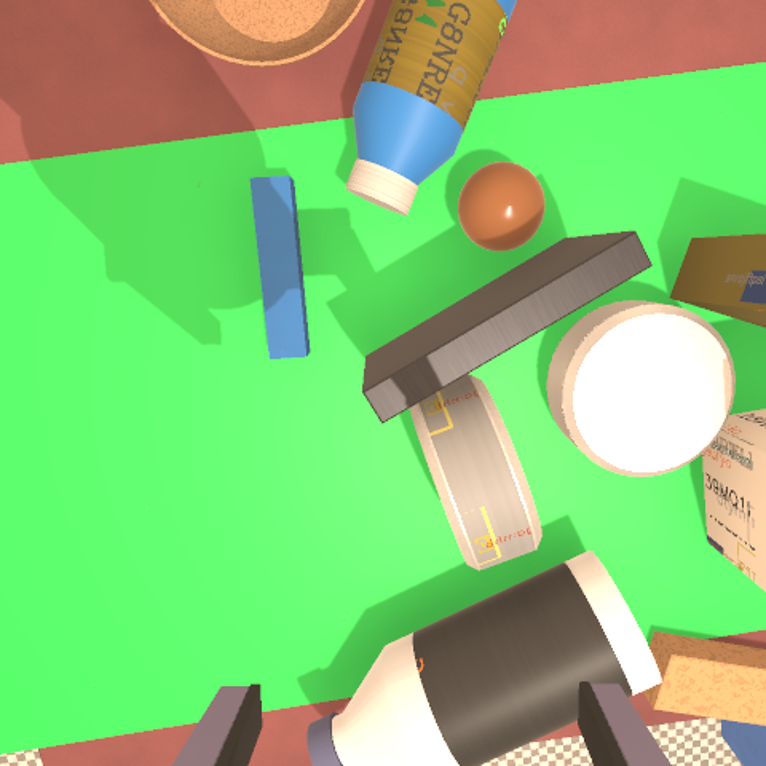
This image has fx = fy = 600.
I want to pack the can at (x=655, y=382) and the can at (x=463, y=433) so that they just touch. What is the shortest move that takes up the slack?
3 centimeters
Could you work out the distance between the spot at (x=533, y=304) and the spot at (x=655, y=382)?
10 centimeters
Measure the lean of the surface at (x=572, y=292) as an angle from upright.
90 degrees
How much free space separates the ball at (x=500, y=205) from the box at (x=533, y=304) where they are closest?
1 centimeter
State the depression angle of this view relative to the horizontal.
78 degrees
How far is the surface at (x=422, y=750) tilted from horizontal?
9 degrees
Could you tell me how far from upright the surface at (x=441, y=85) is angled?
71 degrees
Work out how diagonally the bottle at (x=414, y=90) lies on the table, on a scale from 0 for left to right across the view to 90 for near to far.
68 degrees
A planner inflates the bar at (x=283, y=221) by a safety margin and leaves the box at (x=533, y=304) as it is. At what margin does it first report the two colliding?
3 centimeters
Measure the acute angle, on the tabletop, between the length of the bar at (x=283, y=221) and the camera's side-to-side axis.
86 degrees
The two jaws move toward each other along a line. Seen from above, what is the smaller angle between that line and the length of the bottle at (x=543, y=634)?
25 degrees
